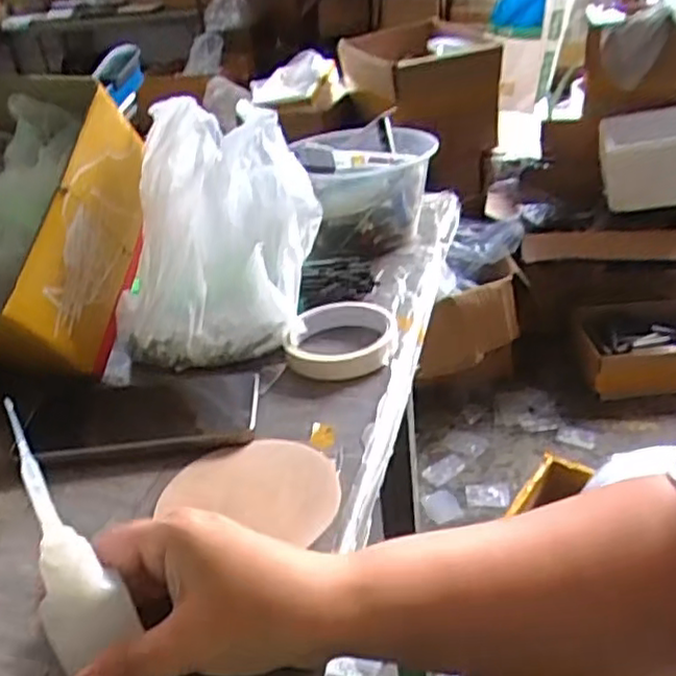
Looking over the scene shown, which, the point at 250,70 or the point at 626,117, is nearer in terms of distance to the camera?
the point at 626,117

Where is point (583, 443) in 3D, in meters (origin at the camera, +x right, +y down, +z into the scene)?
(0.510, 0.220, 1.459)

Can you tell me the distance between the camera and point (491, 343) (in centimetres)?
148.3

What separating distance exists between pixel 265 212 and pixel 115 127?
5.30 inches

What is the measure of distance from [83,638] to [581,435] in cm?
131.4

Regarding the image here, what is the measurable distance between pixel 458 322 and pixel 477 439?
0.891ft

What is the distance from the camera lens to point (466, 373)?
1.467 meters

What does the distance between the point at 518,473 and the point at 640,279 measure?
502 mm

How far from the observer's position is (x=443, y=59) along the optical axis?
4.610 feet

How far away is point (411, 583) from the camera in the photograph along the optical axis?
297 millimetres

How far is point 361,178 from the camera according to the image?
634 millimetres

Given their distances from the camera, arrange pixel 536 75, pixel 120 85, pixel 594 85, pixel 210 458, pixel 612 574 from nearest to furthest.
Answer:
pixel 612 574
pixel 210 458
pixel 120 85
pixel 594 85
pixel 536 75

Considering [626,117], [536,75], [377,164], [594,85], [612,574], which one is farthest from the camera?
[536,75]

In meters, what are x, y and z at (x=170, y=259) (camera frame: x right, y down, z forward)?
(-0.129, -0.060, 0.540)

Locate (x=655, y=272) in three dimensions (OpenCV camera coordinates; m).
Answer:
(0.687, -0.141, 1.522)

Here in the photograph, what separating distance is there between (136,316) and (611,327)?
126.3 cm

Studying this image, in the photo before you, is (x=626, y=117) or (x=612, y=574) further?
(x=626, y=117)

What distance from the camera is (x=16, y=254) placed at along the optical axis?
0.497 meters

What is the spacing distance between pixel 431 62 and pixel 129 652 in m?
1.329

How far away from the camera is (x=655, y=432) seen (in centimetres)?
146.8

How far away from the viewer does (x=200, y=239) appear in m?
0.549

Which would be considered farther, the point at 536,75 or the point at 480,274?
the point at 536,75

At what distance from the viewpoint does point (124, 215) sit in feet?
1.776
